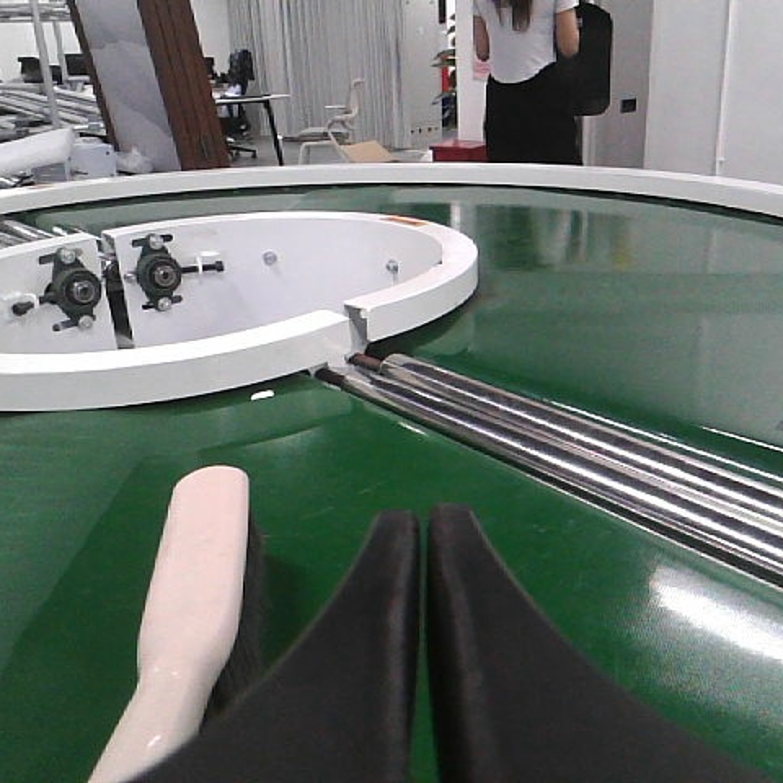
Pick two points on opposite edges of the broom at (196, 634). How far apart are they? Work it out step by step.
Actual size ≈ 4.7 cm
Edges: (143, 619), (259, 652)
Apparent size = √((259 − 143)² + (652 − 619)²) = 121 px
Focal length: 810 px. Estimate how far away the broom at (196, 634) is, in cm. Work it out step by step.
Depth = focal length × actual size / apparent size = 810 × 4.7 / 121 = 31.5 cm
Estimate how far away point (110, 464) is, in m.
0.541
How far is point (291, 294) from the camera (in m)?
1.154
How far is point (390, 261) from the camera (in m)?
1.075
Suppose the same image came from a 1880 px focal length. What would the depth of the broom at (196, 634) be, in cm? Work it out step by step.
Depth = focal length × actual size / apparent size = 1880 × 4.7 / 121 = 73.0 cm
